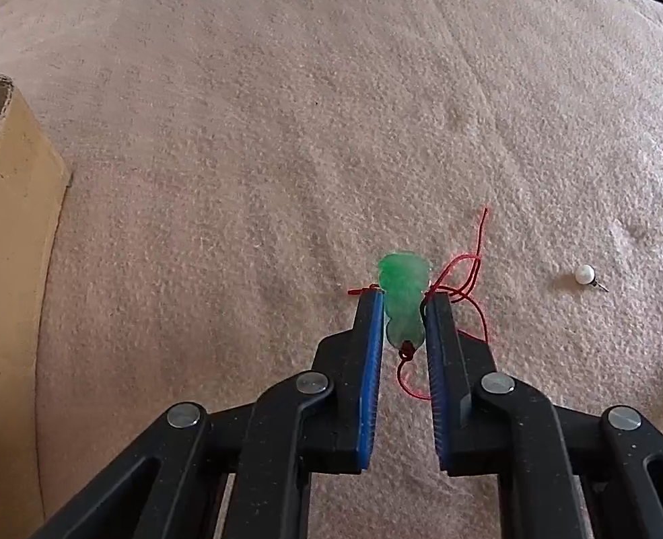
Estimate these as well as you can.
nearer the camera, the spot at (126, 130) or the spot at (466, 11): The spot at (126, 130).
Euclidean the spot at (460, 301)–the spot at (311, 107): 111 mm.
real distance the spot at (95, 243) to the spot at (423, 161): 150 mm.
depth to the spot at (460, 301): 153 mm.
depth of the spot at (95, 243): 161 mm.
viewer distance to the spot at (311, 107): 185 mm.
